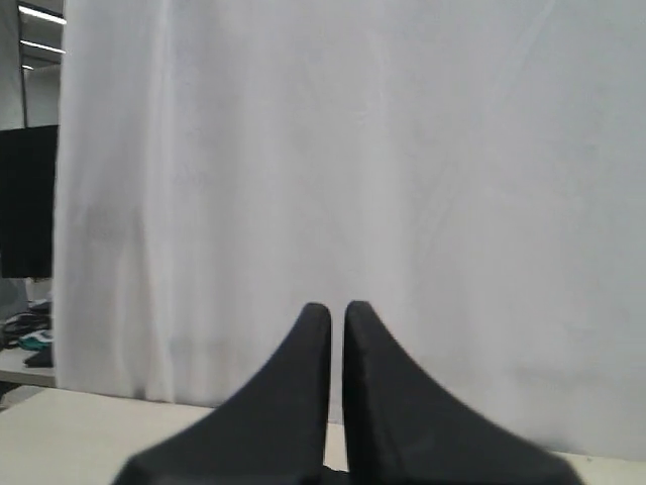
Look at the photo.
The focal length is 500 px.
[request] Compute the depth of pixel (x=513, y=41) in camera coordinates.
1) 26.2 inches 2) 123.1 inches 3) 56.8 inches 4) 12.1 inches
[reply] 1)
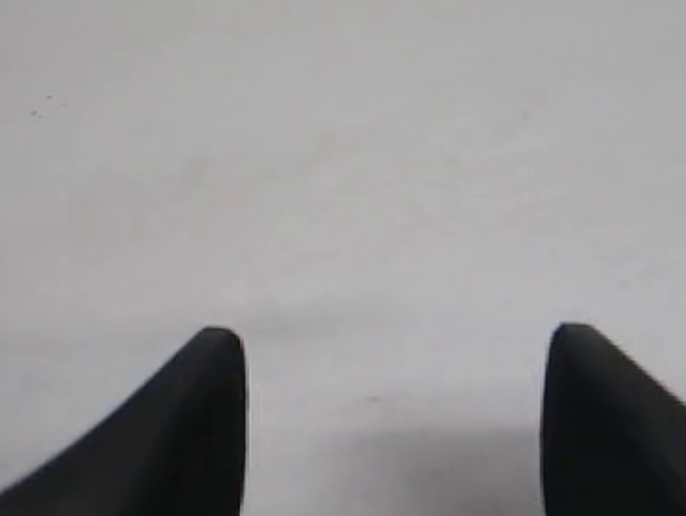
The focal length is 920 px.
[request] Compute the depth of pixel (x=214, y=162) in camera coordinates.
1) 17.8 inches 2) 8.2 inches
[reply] 2)
